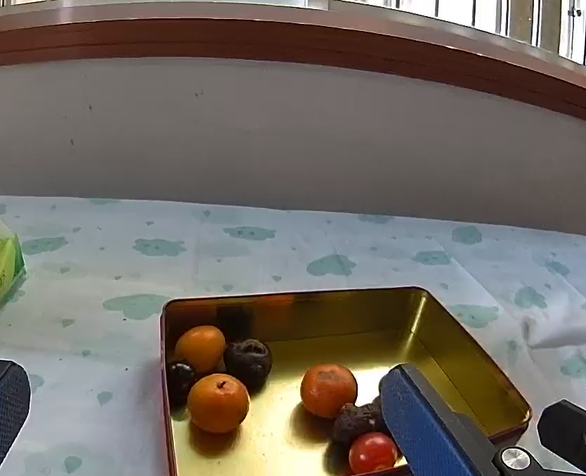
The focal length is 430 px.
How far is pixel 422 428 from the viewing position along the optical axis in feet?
0.308

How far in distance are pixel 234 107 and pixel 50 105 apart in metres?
0.335

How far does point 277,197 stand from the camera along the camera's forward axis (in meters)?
0.773

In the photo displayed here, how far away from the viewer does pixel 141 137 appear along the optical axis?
707mm

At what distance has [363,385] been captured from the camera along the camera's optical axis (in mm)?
333

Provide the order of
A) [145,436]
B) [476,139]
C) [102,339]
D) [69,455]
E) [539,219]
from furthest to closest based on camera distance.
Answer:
[539,219]
[476,139]
[102,339]
[145,436]
[69,455]

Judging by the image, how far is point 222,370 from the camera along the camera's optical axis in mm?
319

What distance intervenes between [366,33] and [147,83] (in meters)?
0.382

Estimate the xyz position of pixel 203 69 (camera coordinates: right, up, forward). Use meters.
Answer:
(-0.141, 0.283, 0.674)

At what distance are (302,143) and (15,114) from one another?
0.537 metres

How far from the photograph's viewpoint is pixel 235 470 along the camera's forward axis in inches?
9.56

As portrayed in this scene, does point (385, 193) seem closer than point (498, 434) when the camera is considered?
No

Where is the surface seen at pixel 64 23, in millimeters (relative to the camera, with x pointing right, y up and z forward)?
(-376, 377, 602)

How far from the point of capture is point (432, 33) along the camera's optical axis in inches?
29.46

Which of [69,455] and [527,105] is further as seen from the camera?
[527,105]

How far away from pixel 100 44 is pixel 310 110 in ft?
1.239

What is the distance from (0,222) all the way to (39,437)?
0.217 meters

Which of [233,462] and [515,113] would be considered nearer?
[233,462]

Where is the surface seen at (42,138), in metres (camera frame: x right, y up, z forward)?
(-0.455, 0.188, 0.686)

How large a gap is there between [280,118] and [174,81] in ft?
0.624

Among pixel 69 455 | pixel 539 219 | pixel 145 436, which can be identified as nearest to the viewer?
pixel 69 455

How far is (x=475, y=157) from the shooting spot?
77.5 cm

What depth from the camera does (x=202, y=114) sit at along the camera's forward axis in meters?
0.703
